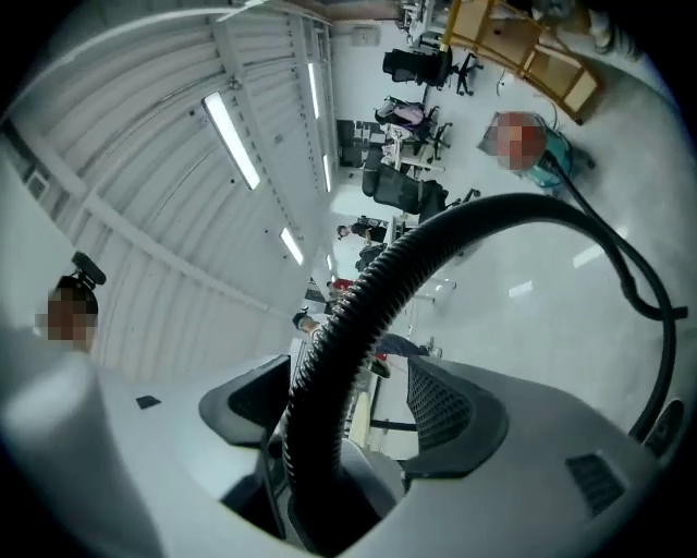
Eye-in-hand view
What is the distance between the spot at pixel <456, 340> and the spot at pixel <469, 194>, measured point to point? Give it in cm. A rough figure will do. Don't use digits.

one hundred forty centimetres

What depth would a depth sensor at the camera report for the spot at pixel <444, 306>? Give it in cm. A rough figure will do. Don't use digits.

one hundred seventy centimetres

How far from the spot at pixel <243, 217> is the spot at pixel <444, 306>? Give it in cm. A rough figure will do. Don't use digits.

three hundred seven centimetres

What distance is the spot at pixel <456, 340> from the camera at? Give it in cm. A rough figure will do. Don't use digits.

one hundred thirty-two centimetres

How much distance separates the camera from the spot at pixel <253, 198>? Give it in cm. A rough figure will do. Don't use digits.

two hundred thirty-eight centimetres

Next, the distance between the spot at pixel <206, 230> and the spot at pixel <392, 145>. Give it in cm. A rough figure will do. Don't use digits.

three hundred sixty-six centimetres

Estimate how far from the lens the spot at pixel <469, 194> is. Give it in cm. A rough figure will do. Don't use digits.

one hundred twenty-seven centimetres

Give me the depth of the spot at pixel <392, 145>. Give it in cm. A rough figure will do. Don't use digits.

two hundred eighty-four centimetres

